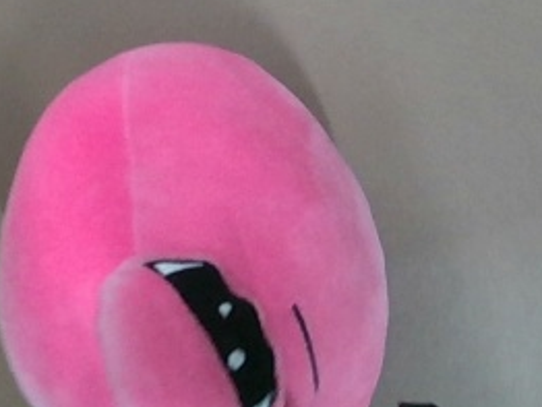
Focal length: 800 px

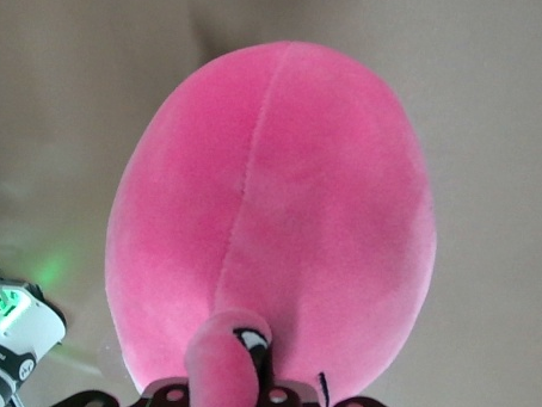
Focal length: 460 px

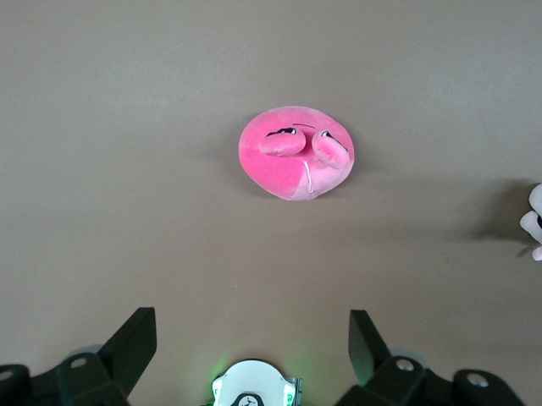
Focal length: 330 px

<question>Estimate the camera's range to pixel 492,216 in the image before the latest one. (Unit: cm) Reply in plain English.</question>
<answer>56.5 cm, roughly.</answer>
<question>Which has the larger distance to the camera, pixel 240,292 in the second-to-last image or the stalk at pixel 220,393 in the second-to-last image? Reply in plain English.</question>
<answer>It would be pixel 240,292 in the second-to-last image.</answer>
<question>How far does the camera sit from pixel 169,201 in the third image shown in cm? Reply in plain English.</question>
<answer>I'd say 62.9 cm.</answer>
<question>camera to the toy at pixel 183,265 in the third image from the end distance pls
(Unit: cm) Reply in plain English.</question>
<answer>I'd say 20.6 cm.</answer>
